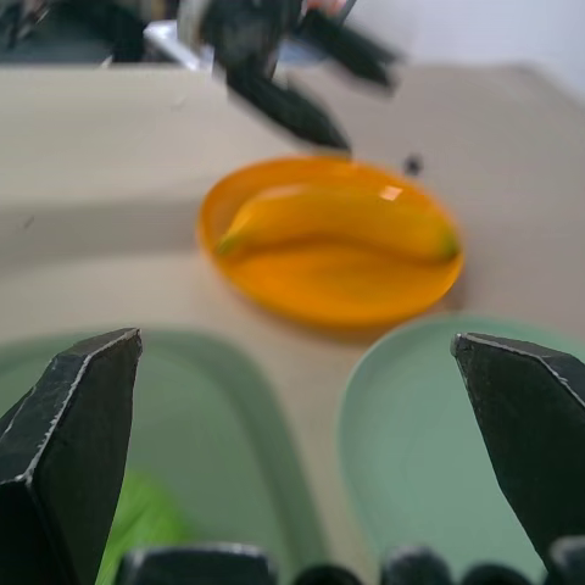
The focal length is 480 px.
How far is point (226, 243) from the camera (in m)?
0.332
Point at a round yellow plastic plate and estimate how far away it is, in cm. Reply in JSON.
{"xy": [339, 285], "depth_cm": 33.2}
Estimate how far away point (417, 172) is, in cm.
46.7
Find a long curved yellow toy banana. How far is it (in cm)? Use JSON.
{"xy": [296, 212], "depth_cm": 35.2}
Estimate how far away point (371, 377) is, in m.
0.265
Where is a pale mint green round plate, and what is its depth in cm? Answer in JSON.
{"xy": [399, 447], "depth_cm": 24.2}
